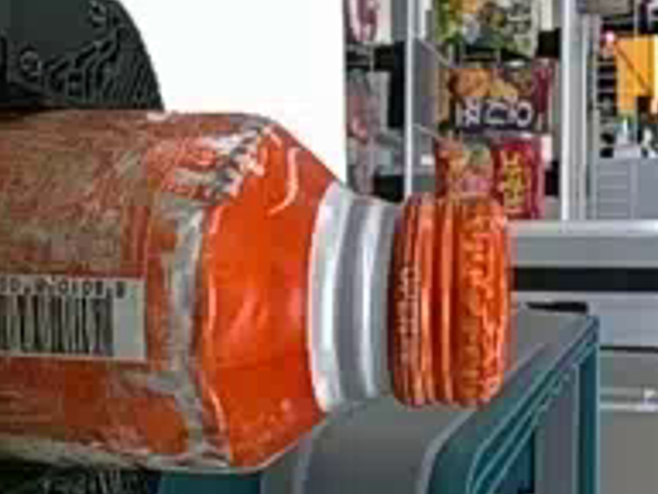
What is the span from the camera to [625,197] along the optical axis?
1925 millimetres

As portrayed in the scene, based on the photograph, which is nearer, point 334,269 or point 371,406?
point 334,269

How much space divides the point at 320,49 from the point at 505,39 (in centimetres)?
88.6

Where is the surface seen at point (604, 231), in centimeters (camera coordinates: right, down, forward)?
(44.5, -2.6, 115.0)

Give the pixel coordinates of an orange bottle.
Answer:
(251,289)

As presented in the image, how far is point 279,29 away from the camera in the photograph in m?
0.606

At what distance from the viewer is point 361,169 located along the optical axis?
157.6 cm

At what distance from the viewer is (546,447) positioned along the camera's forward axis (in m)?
0.457

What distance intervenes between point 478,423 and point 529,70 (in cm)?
131.7

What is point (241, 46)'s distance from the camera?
22.05 inches

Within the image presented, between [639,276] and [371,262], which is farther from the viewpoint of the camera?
[639,276]

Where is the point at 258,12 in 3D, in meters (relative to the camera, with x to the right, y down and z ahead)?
(-0.050, -0.176, 0.581)

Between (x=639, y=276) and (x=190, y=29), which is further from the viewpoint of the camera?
(x=639, y=276)

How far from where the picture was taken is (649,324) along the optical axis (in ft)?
6.719

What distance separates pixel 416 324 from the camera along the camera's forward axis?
0.430 feet

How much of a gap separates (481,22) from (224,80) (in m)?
1.010

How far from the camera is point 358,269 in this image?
13.5 cm

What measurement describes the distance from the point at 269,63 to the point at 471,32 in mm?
936
